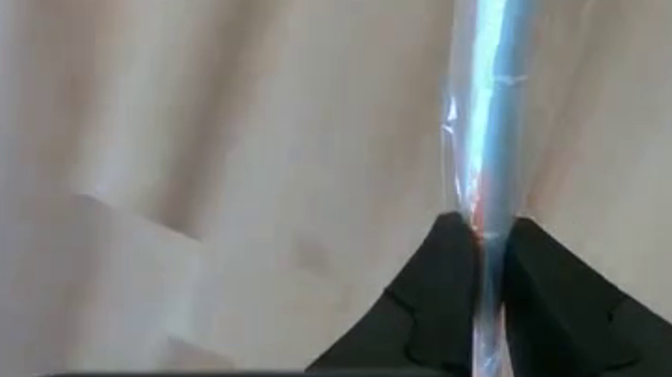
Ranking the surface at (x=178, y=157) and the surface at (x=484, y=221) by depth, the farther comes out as the surface at (x=178, y=157).
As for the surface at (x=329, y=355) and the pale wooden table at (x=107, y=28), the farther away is the pale wooden table at (x=107, y=28).
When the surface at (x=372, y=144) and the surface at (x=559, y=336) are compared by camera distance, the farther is the surface at (x=372, y=144).
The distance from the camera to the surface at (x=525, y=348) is 0.077 metres.
